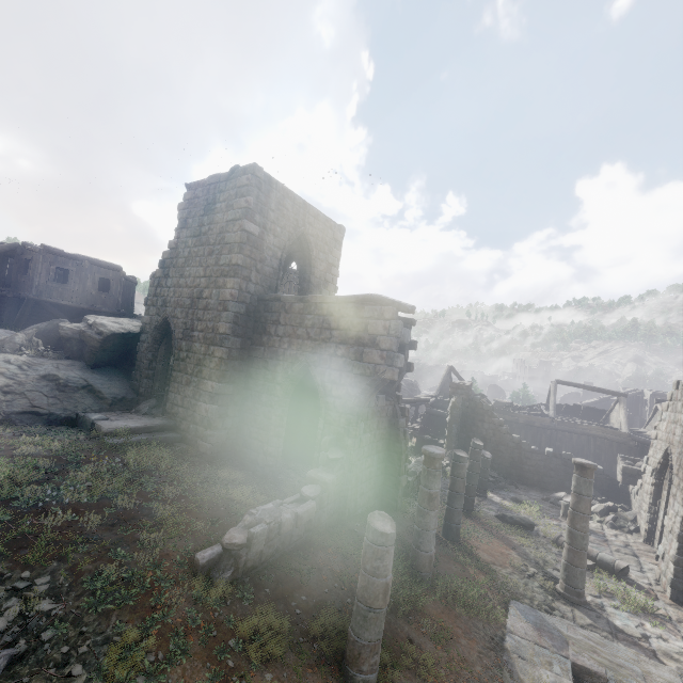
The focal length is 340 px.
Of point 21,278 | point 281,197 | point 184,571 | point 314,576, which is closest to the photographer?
point 184,571

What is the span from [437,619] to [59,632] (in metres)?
7.01

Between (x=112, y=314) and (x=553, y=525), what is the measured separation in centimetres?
2816

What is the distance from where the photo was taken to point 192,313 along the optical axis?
13195 millimetres

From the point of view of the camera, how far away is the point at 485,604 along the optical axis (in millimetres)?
8617

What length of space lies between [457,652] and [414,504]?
23.9 ft

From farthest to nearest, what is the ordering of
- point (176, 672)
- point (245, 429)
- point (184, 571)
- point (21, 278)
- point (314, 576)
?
point (21, 278) → point (245, 429) → point (314, 576) → point (184, 571) → point (176, 672)

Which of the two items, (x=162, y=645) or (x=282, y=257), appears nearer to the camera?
(x=162, y=645)

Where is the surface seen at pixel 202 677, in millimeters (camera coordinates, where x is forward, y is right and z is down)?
(4902, -1999, 4818)

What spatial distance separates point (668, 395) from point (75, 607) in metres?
19.8

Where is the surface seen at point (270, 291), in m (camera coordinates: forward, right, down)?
(13.41, -2.79, -1.95)

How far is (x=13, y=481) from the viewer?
7.22 meters

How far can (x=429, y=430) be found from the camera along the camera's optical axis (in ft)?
99.5

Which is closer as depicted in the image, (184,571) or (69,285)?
(184,571)

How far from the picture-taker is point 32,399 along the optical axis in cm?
1187

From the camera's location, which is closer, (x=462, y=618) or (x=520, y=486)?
(x=462, y=618)

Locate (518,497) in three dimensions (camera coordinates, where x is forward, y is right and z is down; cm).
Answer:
(1761, 911, 806)

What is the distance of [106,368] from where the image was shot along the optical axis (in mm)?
15219

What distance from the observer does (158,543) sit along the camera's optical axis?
22.4 ft

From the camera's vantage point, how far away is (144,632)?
16.8ft

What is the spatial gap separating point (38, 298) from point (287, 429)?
666 inches

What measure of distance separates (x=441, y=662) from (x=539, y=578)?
5.63m

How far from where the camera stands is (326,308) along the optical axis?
11.1 m
